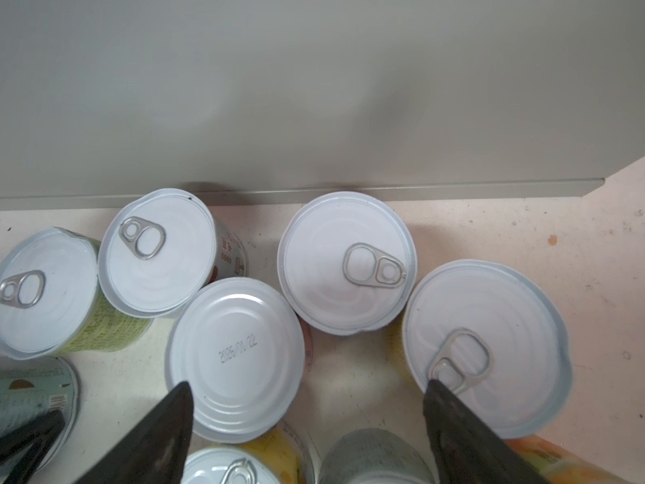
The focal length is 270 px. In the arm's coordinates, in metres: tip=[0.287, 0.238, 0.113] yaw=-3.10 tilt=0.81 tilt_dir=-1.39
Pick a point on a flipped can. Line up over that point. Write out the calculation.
Flipped can: pixel (49, 313)
Spot straight below the gripper: (322, 368)
Offset right in the picture: about -0.159 m
Offset up in the picture: about 0.033 m
Picture right, in the arm's axes = (cos(yaw), sin(yaw)) = (cos(-3.10), sin(-3.10)) = (-0.999, -0.042)
Picture up, in the arm's axes = (-sin(yaw), cos(yaw)) = (0.042, -0.999)
Move = offset right * picture right + offset up * picture up = -0.159 * (-0.999, -0.042) + 0.033 * (0.042, -0.999) = (0.160, -0.026) m
Goal = tip + move = (0.287, 0.238) + (0.160, -0.026) = (0.447, 0.212) m
Length of the move = sqrt(0.160^2 + (-0.026)^2) = 0.162 m
Lined up before the move (within 0.02 m)? 0.162 >= 0.02, so no
